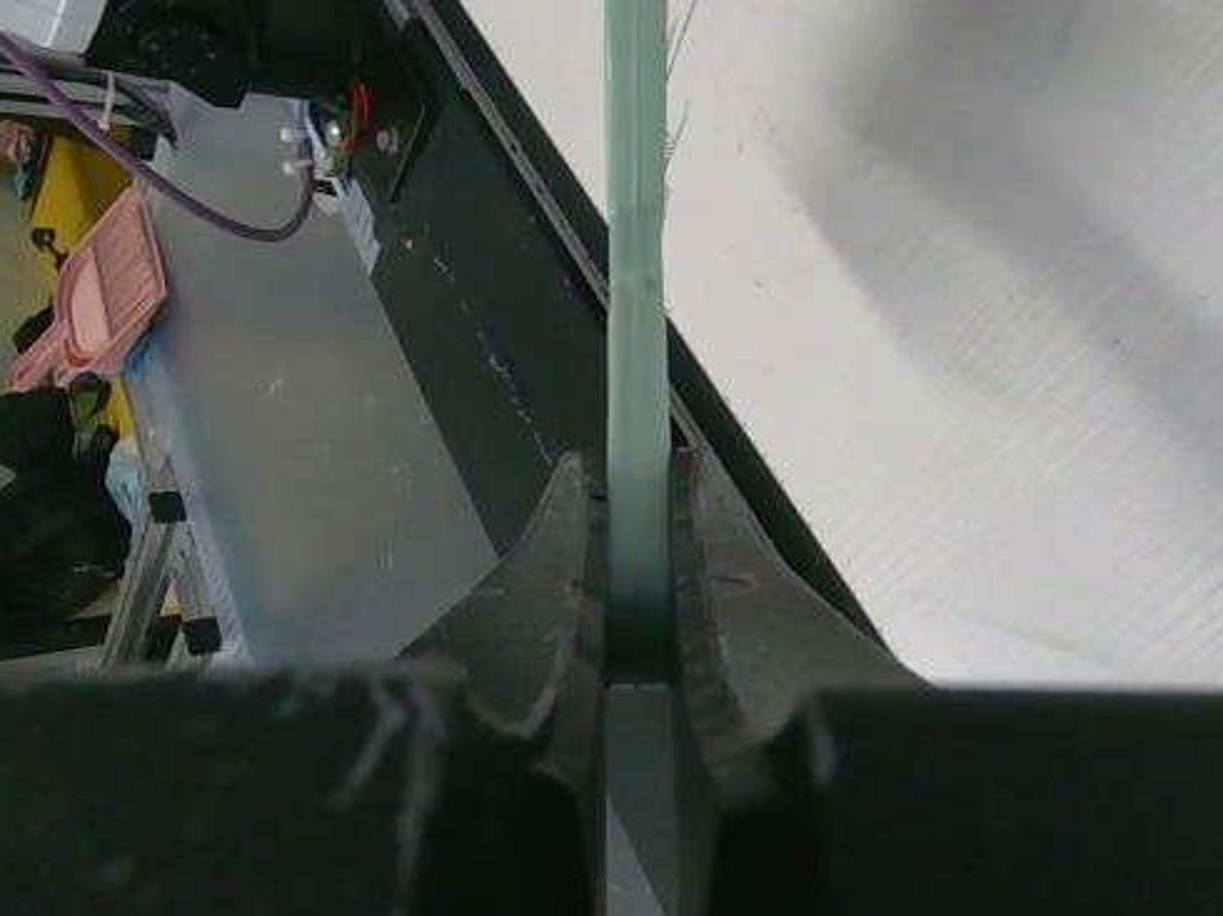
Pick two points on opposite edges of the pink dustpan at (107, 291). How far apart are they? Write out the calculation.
True span ≈ 17.0 cm
Edges: (53, 382), (151, 219)
Span in the image = √((151 − 53)² + (382 − 219)²) = 190 px
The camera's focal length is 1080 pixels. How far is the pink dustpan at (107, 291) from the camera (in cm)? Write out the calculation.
Depth = focal length × true span ÷ span in the image = 1080 × 17.0 ÷ 190 = 96.6 cm
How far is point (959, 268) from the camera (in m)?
0.312
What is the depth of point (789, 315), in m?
0.363
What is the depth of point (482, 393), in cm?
51.5
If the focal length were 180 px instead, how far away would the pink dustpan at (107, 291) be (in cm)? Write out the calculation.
Depth = focal length × true span ÷ span in the image = 180 × 17.0 ÷ 190 = 16.1 cm
